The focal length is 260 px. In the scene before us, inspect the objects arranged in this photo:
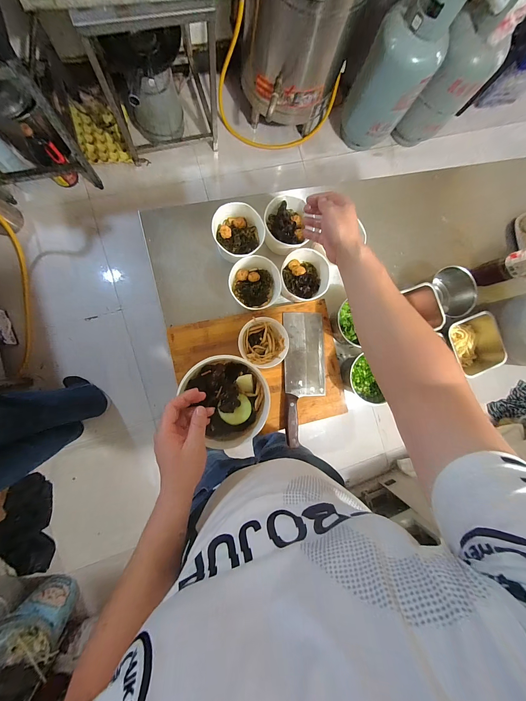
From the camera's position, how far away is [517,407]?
172.7 cm

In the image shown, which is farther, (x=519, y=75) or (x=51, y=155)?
(x=519, y=75)

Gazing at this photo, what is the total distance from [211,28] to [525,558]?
147.9 cm

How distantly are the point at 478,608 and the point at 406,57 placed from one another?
177.3 cm

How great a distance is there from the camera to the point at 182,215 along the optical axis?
1.987 feet

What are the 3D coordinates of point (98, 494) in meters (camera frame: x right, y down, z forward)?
(-0.855, 0.747, 1.349)

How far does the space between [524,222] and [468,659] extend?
104.7 cm

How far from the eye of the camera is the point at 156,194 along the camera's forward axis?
1.48 metres

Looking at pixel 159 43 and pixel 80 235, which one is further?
pixel 80 235

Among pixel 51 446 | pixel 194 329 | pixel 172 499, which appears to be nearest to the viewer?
pixel 172 499

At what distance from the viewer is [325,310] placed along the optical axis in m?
0.67

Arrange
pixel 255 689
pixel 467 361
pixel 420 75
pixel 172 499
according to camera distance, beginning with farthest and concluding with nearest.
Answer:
pixel 420 75 → pixel 467 361 → pixel 172 499 → pixel 255 689

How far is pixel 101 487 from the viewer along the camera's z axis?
4.449 feet

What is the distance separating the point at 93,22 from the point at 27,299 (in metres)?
1.11

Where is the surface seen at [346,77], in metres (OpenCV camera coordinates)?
(0.418, -1.370, 1.301)

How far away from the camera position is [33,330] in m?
1.29

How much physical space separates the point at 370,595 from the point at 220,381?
377 mm

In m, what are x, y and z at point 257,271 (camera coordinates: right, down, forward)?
(-0.012, -0.190, 0.625)

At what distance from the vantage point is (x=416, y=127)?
57.58 inches

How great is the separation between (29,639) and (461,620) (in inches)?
69.52

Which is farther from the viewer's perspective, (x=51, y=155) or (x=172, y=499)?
(x=51, y=155)

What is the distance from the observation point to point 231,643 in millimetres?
197

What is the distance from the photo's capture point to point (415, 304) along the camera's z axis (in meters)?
0.69
